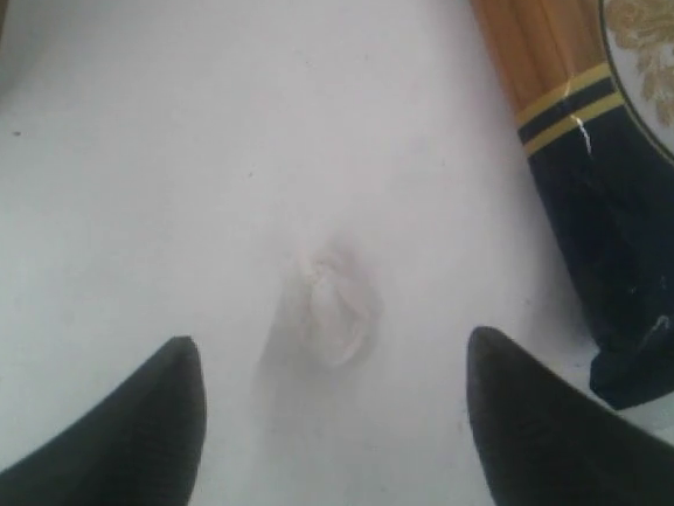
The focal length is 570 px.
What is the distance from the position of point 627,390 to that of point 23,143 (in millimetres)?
162

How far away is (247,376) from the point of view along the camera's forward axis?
149 millimetres

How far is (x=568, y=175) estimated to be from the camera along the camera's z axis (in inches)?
5.41

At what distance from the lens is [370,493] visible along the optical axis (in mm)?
148

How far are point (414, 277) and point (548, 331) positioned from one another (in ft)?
0.121

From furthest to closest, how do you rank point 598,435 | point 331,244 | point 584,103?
point 331,244, point 584,103, point 598,435

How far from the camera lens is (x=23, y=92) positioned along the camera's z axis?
152 millimetres

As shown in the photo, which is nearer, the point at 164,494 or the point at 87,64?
the point at 164,494

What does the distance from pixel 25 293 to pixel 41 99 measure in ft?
0.169

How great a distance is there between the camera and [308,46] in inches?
6.11

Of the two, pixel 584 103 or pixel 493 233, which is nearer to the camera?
pixel 584 103

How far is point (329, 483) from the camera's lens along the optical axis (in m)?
0.148

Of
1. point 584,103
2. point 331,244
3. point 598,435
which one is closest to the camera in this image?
point 598,435

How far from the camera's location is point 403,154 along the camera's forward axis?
0.505 ft

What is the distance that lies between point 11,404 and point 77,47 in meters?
0.095

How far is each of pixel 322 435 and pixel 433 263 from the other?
0.171 ft

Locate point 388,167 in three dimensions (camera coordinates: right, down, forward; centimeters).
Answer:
(1.4, -2.3, 15.4)

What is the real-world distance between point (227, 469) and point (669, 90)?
136 mm

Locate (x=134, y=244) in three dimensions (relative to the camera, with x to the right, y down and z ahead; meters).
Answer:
(-0.053, -0.002, 0.150)

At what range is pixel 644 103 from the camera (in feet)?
0.423

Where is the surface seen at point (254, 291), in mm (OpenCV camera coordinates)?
(-22, 10, 150)

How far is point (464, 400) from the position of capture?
5.92 inches

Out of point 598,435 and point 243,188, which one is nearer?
point 598,435
